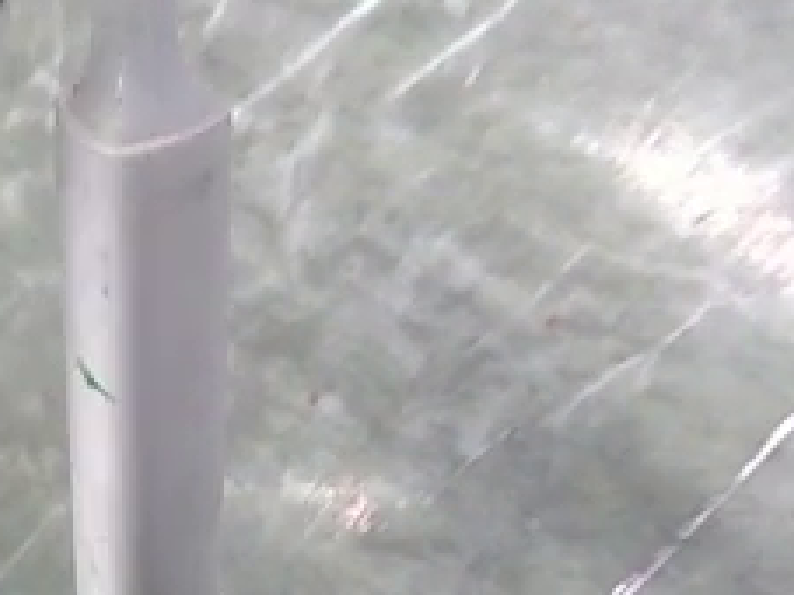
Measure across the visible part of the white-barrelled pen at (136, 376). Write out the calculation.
Actual size: about 1.2 cm
Edges: (68, 376), (225, 376)
Size in pixels = 225 - 68 = 157 px
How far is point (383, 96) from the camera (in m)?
0.375
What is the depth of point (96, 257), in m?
0.098
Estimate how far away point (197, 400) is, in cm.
10.7
